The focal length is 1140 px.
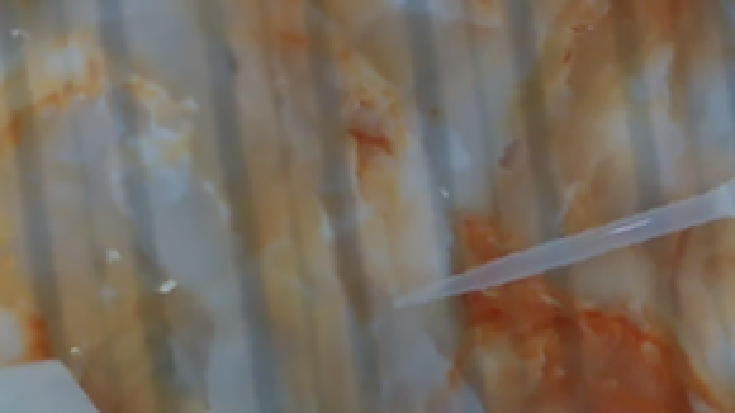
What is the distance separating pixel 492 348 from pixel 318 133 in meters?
0.110

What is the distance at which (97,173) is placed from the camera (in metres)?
0.465

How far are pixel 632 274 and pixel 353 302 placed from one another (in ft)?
0.362

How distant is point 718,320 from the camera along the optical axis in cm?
43.7

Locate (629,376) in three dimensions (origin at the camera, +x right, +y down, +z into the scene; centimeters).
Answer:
(10.2, 6.6, 44.1)

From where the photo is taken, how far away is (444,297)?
0.449m

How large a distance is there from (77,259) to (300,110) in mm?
107

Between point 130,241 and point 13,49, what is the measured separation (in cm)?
9.0

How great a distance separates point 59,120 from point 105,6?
49 millimetres

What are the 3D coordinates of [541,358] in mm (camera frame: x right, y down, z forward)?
(68, 60, 445)

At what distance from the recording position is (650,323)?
44.0 centimetres

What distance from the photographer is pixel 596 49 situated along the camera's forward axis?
445 millimetres

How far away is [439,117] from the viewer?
17.75 inches

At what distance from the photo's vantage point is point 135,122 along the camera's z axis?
46.4 centimetres

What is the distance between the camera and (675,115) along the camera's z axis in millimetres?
441

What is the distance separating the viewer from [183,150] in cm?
46.1

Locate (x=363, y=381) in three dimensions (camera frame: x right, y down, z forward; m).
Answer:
(-0.001, 0.069, 0.452)

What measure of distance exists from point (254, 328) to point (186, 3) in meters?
0.132
